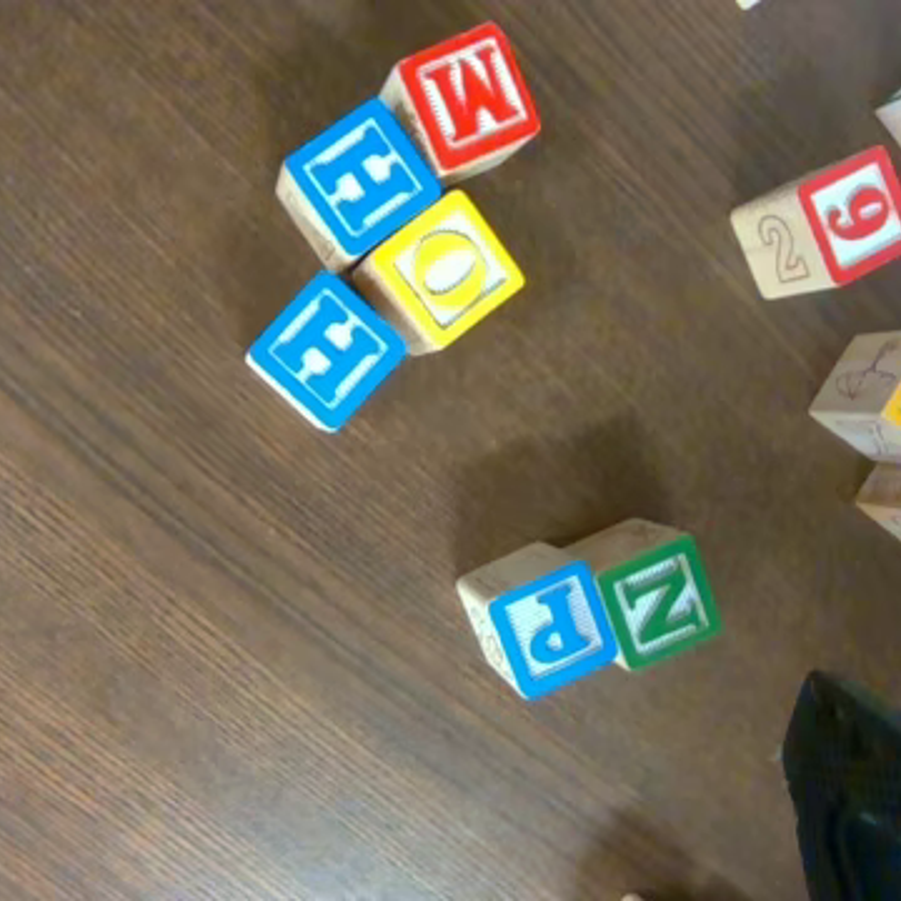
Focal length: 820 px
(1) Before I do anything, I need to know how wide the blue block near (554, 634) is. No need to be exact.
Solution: Approx. 0.03 m
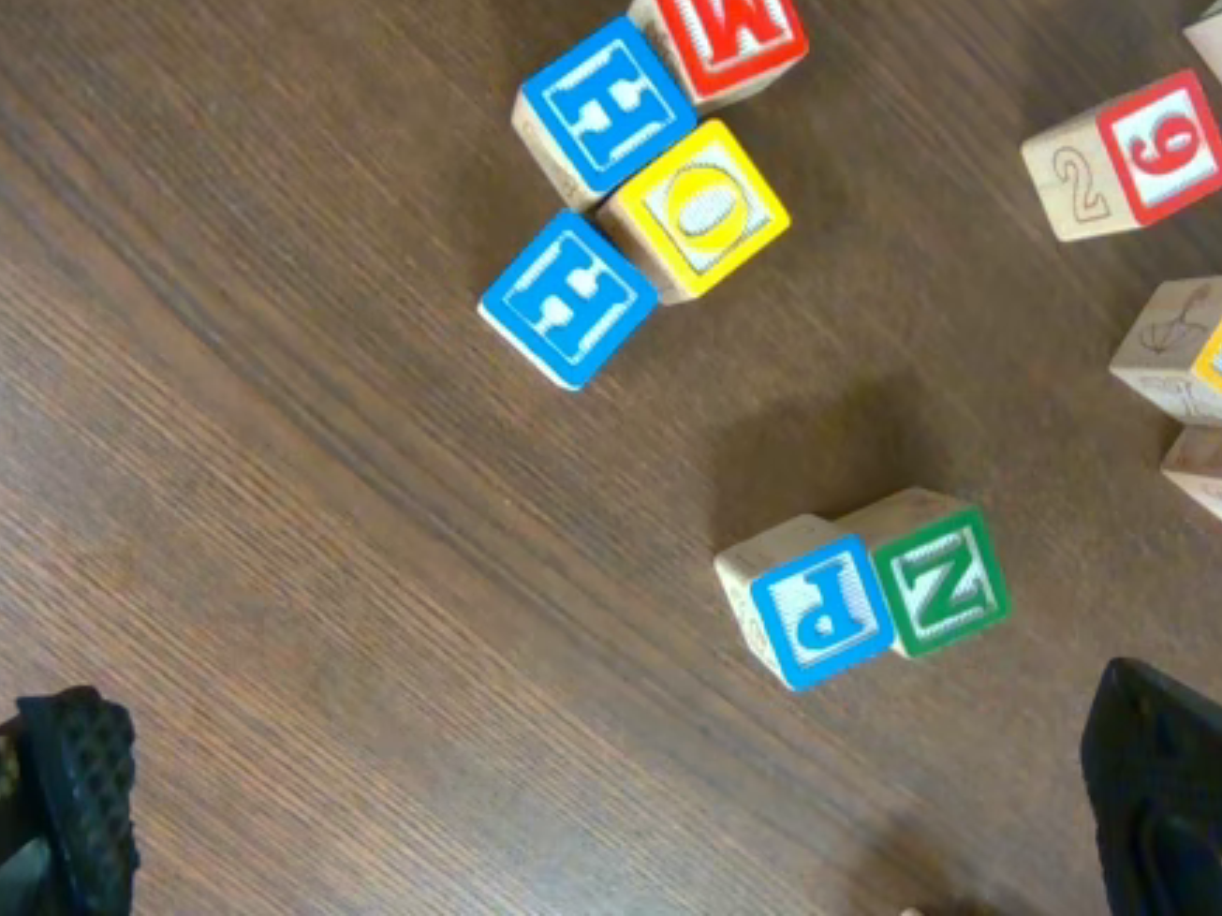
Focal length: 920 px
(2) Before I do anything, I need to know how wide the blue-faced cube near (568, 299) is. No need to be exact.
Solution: Approx. 0.03 m
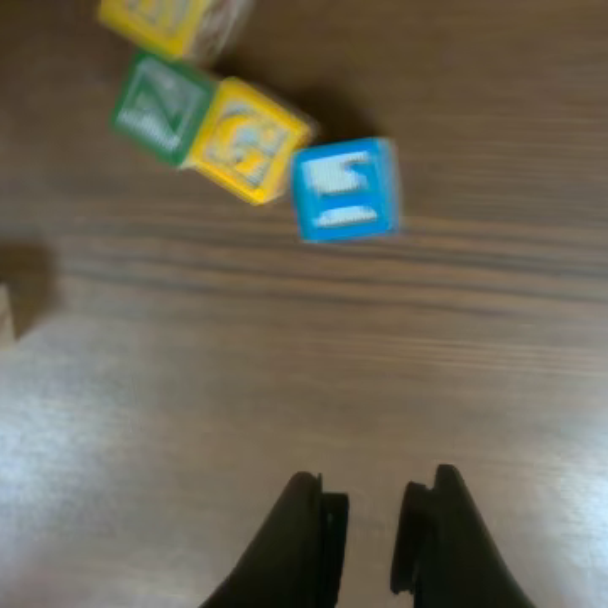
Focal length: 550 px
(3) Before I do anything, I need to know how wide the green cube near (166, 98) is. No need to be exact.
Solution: Approx. 0.03 m
